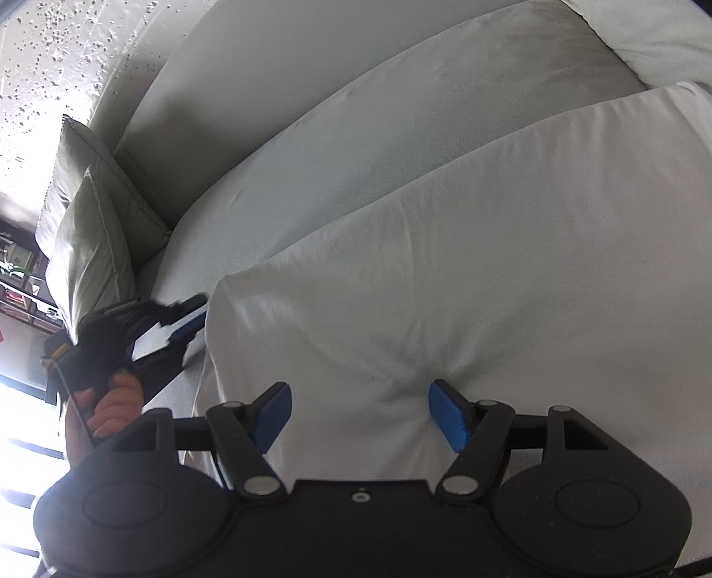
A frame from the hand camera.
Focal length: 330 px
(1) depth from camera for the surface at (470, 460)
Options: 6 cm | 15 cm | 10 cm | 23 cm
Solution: 6 cm
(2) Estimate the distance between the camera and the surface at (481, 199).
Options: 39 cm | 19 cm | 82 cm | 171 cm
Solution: 19 cm
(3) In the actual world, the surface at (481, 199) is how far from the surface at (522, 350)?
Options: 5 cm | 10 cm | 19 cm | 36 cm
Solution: 10 cm
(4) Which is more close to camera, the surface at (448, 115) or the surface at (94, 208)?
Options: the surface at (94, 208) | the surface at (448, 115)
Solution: the surface at (448, 115)
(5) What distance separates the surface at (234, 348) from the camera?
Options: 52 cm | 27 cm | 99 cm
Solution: 27 cm
